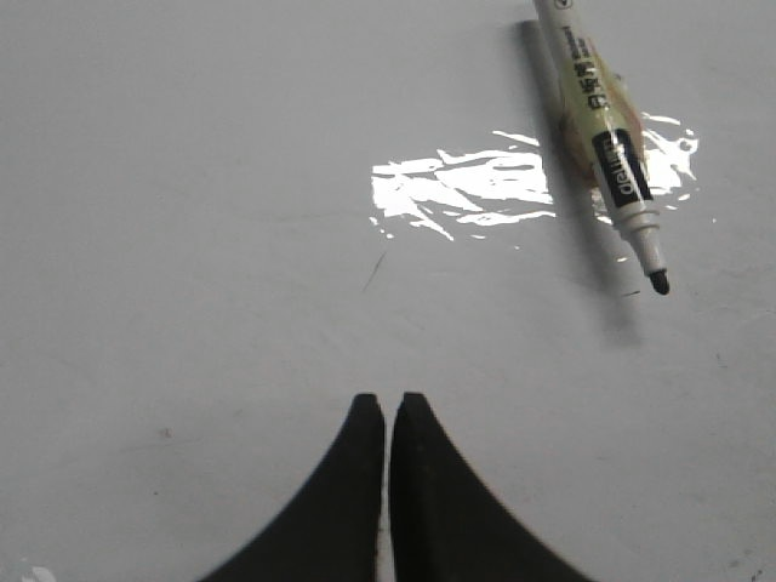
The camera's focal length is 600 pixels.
- what depth is the whiteboard located at (218, 241) at
- 216 mm
- how to center the jaws on the whiteboard located at (218, 241)? left or right, up or down, how much
- 59 mm left; 5 mm up
- how far is the uncapped black-tipped marker located at (603, 140) away from the gripper tips
- 142 mm
